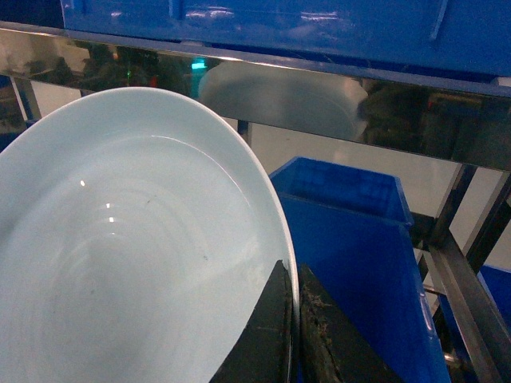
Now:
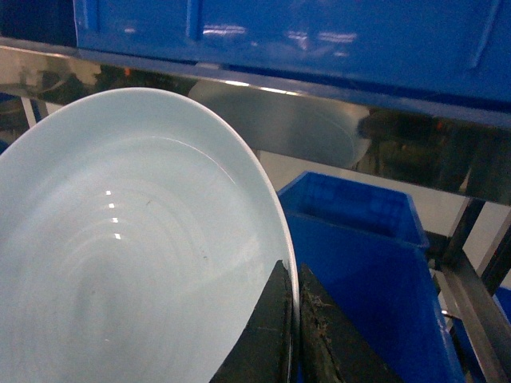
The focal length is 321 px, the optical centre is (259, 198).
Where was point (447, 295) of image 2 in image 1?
[433, 273]
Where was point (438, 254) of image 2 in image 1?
[426, 235]
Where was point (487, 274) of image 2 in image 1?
[472, 252]
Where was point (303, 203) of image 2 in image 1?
[294, 187]
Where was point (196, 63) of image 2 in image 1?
[180, 41]
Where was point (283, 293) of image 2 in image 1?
on the gripper
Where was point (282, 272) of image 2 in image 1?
on the gripper
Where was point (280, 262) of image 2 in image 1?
on the gripper
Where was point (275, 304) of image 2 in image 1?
on the gripper
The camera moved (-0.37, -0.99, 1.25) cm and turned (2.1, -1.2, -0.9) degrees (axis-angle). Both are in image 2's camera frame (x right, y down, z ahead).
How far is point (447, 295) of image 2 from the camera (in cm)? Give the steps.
Same point in image 1: (433, 273)
Lens distortion: small
Without the rotation = (433, 273) rotated by (-2.1, 1.2, 0.9) degrees = (442, 289)
Shift in y = 289 − 295 = -6 px, too small to triangulate
Depth ≈ 83.5 cm
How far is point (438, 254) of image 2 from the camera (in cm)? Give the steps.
Same point in image 1: (426, 235)
Lens distortion: small
Without the rotation = (426, 235) rotated by (-2.1, 1.2, 0.9) degrees = (435, 250)
Shift in y = 250 − 254 = -4 px, too small to triangulate
Depth ≈ 92.8 cm
